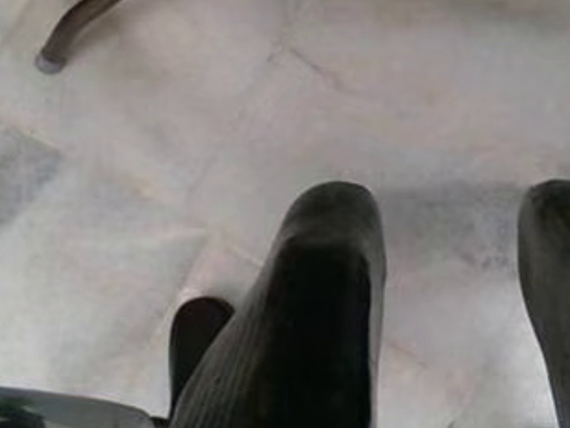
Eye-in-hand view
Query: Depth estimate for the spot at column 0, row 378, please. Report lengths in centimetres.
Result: 75.0 centimetres.
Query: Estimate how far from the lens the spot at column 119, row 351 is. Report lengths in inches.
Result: 28.4 inches.
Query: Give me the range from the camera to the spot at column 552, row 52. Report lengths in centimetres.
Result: 66.8 centimetres.
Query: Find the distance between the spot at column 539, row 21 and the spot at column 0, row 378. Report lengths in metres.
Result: 0.613 metres.
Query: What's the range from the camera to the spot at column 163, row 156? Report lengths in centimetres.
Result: 74.6 centimetres.
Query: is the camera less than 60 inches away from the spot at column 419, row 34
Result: Yes.
